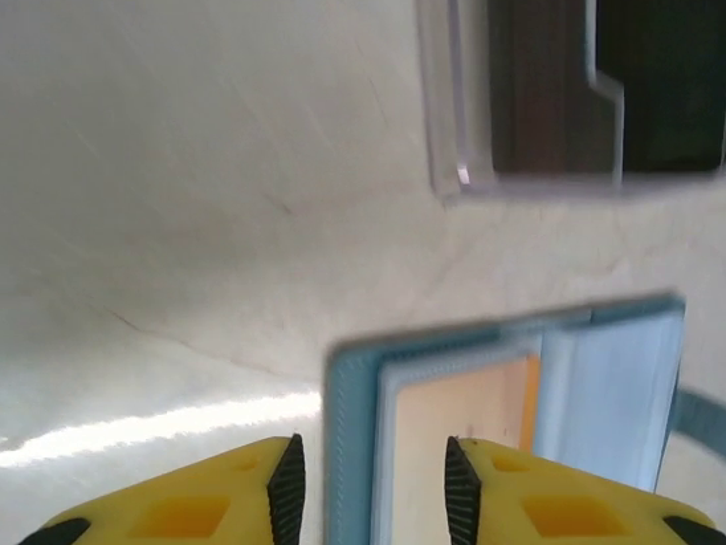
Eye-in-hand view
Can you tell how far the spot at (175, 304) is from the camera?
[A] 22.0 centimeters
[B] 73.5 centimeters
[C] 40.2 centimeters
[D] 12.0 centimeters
[D]
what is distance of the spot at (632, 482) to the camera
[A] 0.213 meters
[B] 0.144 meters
[A]
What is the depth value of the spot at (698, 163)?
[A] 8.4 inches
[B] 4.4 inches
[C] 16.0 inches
[B]
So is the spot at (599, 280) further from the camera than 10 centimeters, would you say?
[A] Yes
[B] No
[A]
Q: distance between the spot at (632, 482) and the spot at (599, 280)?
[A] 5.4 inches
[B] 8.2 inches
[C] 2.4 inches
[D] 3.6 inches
[D]
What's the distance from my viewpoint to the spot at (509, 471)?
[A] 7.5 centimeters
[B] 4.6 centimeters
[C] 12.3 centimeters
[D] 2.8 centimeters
[A]
